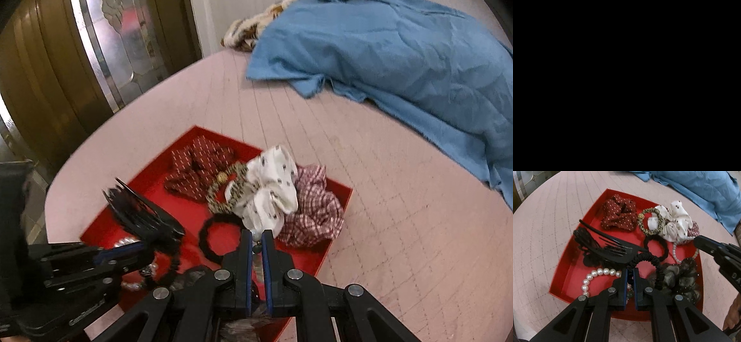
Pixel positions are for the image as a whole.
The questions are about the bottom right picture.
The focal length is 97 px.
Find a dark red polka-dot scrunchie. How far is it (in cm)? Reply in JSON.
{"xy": [620, 215], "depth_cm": 17.0}
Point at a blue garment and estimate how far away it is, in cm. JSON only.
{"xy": [686, 176], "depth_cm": 33.7}
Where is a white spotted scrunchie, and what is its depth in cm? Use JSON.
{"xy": [672, 222], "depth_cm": 16.9}
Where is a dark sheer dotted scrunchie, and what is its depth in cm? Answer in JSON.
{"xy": [683, 277], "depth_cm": 11.6}
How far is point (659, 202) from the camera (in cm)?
28.7
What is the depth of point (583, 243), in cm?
10.0
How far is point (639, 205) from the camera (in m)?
0.222
